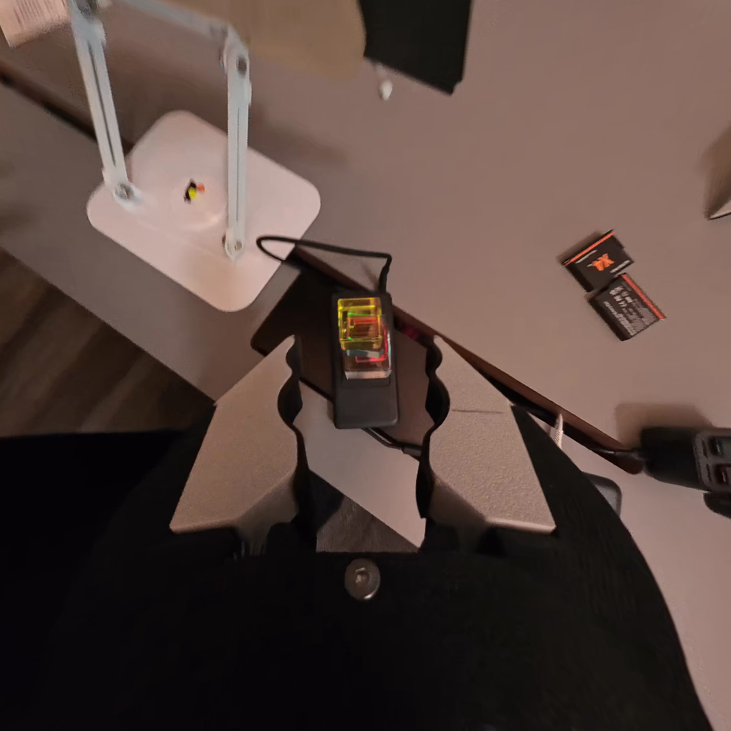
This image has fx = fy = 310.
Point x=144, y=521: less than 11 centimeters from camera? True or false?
True
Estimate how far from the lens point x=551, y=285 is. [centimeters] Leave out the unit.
31.2
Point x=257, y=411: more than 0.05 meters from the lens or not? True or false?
True
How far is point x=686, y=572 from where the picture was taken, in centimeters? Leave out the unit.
25.9
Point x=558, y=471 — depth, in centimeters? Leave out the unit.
7.2
